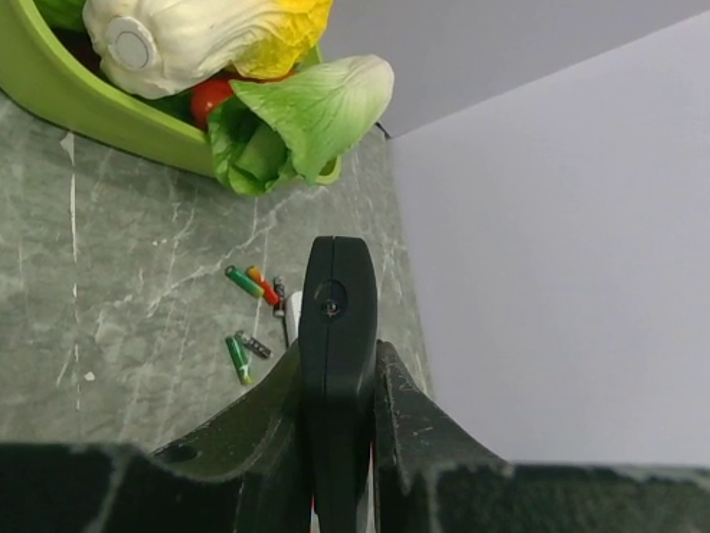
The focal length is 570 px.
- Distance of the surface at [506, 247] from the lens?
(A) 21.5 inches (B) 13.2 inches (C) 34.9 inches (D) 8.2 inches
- (C)
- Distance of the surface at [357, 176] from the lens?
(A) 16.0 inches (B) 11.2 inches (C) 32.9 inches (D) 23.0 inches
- (C)
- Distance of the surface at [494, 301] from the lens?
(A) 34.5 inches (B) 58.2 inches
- (A)
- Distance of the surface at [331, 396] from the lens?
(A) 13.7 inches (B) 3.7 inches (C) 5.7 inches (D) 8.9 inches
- (B)
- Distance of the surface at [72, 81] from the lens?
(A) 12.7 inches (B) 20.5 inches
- (A)
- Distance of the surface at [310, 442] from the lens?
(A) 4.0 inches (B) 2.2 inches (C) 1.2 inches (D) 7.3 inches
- (A)
